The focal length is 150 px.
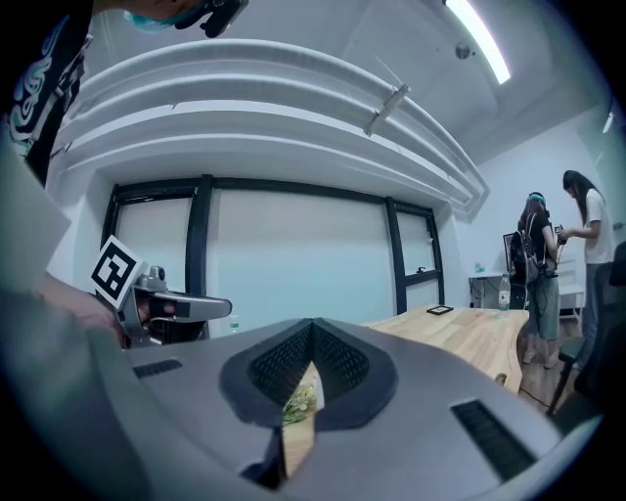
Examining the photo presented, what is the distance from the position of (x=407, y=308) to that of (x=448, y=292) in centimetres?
80.6

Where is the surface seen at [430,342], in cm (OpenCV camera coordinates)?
(49.8, 41.3, 45.9)

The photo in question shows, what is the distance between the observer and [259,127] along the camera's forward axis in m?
0.817

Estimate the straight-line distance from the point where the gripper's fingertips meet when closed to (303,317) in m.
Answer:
1.061

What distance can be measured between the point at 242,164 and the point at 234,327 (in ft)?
3.183

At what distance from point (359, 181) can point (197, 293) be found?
145.5 centimetres

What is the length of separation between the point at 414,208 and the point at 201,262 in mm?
2198

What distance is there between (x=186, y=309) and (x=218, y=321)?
97.1cm

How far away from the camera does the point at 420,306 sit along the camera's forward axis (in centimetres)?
94.3

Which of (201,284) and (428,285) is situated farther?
(428,285)

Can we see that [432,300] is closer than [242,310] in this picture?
No

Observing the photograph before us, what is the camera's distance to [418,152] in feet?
3.327

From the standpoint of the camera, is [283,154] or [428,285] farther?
[428,285]

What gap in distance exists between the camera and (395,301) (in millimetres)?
1336

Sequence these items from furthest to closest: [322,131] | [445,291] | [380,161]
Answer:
[445,291] → [380,161] → [322,131]

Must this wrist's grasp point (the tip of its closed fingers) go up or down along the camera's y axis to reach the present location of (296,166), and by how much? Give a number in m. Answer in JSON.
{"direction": "up", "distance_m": 0.608}

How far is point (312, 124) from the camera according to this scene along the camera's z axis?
0.845 m

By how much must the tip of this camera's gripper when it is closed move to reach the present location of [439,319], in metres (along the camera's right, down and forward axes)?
(0.747, 0.380, 0.548)

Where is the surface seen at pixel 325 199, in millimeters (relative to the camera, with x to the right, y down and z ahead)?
(105, -419, 1288)

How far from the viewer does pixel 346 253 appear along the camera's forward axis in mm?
1258

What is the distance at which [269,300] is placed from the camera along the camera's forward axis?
993mm

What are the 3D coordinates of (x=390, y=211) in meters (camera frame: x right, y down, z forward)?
(0.803, -0.353, 1.411)

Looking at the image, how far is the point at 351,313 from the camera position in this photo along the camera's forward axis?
1177 millimetres

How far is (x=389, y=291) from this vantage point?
1353 mm

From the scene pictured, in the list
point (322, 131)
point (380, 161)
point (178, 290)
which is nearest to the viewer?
point (178, 290)

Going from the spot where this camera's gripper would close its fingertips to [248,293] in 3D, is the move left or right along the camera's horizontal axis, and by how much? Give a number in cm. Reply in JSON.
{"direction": "left", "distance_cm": 44.5}

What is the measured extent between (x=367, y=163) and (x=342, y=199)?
0.391 meters
